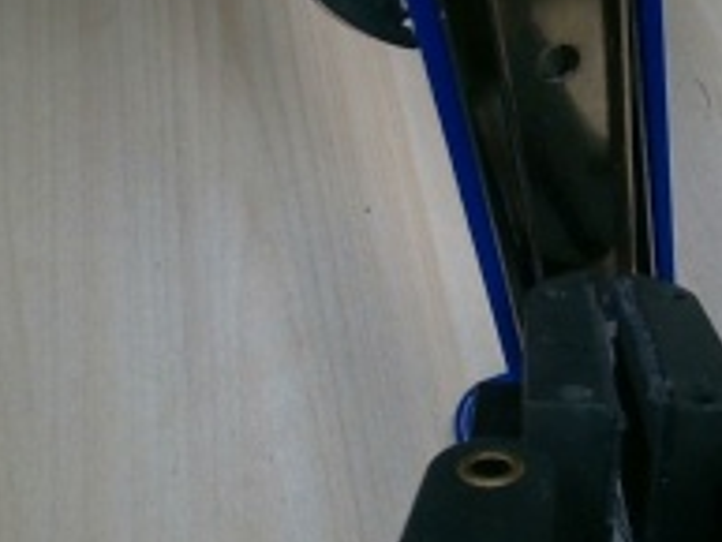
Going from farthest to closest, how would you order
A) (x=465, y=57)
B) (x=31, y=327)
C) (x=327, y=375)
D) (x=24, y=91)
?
(x=24, y=91) → (x=31, y=327) → (x=327, y=375) → (x=465, y=57)

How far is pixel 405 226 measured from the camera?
0.618ft

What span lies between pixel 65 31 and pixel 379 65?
0.276 ft

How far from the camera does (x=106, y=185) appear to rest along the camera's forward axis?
0.689 ft

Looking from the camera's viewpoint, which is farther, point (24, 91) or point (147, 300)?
point (24, 91)

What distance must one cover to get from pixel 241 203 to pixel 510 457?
0.455 ft

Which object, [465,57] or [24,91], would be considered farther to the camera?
[24,91]

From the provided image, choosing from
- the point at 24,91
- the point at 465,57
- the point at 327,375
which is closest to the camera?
the point at 465,57

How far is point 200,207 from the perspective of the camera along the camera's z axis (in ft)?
0.66

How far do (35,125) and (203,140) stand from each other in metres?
0.04

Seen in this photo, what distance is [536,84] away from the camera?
0.258 ft

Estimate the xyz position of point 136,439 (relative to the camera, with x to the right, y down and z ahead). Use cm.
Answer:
(-4.5, 3.5, 18.1)

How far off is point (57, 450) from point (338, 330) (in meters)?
0.06

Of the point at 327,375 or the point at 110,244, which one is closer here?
the point at 327,375

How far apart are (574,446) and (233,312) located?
4.91 inches

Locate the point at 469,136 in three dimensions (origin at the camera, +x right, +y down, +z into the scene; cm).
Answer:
(1.1, -1.3, 8.0)

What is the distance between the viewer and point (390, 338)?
17.8 centimetres

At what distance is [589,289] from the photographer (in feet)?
0.30

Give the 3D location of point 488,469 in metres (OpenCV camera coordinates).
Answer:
(0.011, 0.018, 0.071)

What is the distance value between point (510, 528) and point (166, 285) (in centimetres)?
14.4

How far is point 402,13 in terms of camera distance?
8.5 centimetres

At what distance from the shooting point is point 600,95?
0.275ft

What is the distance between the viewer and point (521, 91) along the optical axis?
7.8cm
